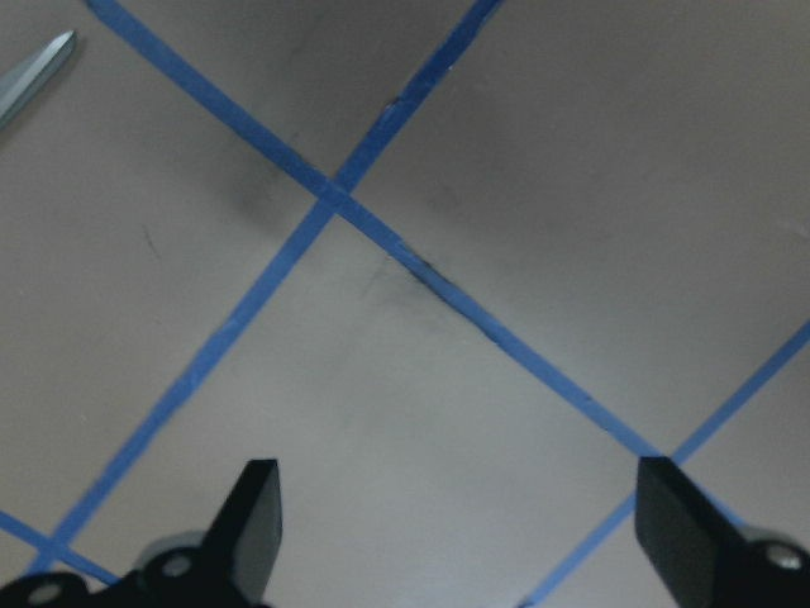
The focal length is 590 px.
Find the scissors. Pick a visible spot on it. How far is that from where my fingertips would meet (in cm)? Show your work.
Where the fingertips would meet: at (453, 516), depth ~ 16.0 cm
Scissors: at (20, 82), depth ~ 23.5 cm
Forward = object depth - fingertip depth = 23.5 - 16.0 = 7.5 cm
Right of the fingertips ~ -16.9 cm
Down from the fingertips ~ -14.7 cm
Straight-line distance = sqrt(forward**2 + right**2 + down**2) = sqrt(7.5**2 + (-16.9)**2 + (-14.7)**2) = 23.6 cm
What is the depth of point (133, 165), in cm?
25.6
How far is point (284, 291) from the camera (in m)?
0.27
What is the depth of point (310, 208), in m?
0.26
